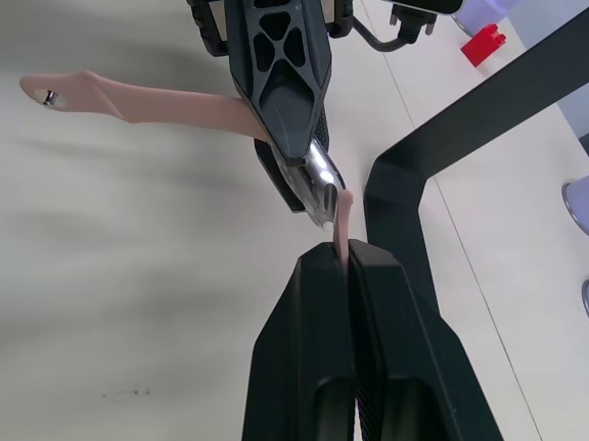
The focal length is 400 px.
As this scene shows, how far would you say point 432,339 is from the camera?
0.212 feet

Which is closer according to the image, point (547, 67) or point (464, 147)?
point (547, 67)

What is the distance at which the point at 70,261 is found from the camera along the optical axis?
0.528ft

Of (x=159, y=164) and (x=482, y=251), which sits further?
(x=482, y=251)

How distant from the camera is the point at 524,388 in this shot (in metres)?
0.279

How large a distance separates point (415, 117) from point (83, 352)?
1.068 ft

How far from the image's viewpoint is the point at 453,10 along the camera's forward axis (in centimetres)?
16.0

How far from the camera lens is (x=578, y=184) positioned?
473 mm

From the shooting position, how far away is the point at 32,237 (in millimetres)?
157

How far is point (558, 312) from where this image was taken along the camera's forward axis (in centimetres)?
35.1

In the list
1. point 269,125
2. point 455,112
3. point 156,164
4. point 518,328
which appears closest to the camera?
point 269,125

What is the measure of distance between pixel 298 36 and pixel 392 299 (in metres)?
0.074

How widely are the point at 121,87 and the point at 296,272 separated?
8.3cm

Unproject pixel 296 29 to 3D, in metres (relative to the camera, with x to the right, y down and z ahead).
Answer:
(0.000, -0.050, 0.104)

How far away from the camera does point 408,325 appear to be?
0.064m

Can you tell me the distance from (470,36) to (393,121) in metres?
0.311

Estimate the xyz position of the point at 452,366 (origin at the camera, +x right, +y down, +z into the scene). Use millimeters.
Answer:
(24, 23, 62)

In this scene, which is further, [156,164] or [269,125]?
[156,164]

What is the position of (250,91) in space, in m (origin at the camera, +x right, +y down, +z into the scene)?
(-0.012, -0.034, 0.103)

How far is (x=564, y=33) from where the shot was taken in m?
0.189

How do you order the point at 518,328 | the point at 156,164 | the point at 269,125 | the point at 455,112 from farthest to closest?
1. the point at 518,328
2. the point at 455,112
3. the point at 156,164
4. the point at 269,125
